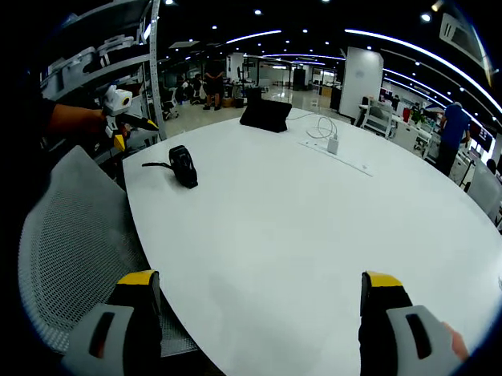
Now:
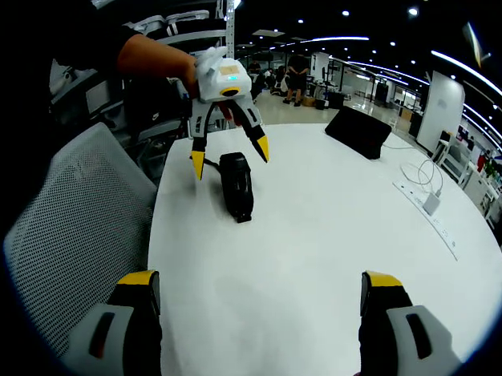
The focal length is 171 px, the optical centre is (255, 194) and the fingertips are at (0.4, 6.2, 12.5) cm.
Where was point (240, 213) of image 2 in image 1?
[190, 182]
